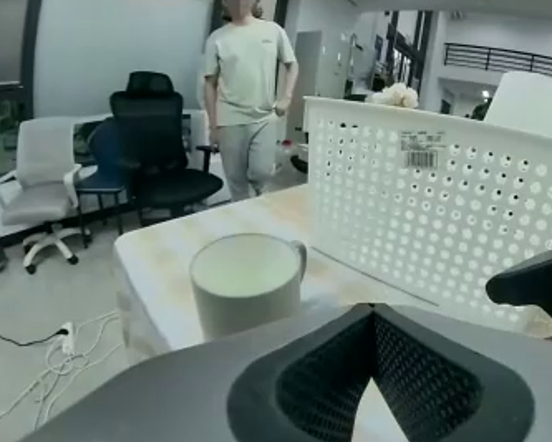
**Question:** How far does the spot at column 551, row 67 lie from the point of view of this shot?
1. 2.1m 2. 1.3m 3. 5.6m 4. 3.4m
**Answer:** 1

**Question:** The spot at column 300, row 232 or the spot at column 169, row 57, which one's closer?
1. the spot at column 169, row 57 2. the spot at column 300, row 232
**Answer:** 2

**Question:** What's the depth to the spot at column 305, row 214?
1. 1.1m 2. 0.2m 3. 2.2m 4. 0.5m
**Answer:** 4

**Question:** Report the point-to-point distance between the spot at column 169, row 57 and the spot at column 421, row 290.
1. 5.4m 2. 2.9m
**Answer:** 2

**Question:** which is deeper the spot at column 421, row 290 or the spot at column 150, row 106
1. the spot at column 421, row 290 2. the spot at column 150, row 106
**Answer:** 2

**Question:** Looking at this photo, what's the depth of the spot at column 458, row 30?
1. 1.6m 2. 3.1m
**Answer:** 2

